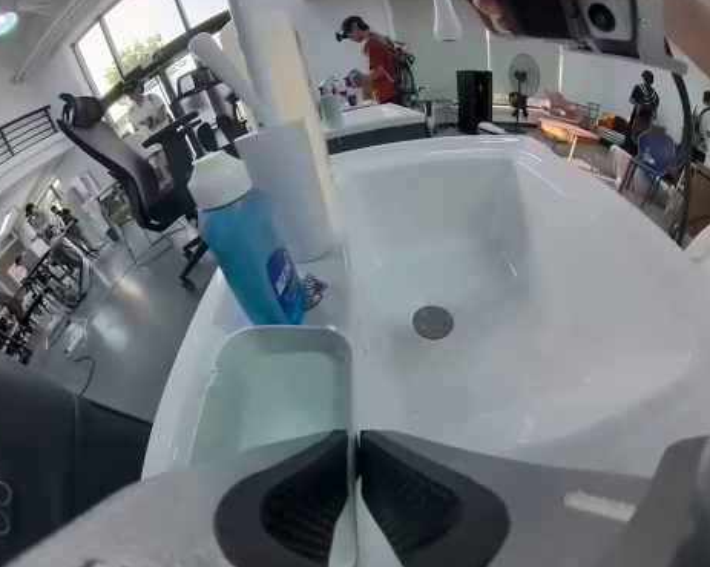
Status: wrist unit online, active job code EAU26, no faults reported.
Q1. depth of pixel (209, 345)
Roughly is fine. Reply in plain English.
A1. The camera is 5 inches from pixel (209, 345).

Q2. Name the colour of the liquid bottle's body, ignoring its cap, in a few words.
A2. bright blue

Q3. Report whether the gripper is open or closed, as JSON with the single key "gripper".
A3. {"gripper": "closed"}

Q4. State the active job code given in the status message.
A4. The active job code is EAU26.

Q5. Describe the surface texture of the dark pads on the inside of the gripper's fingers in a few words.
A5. ridged, with fine grooves

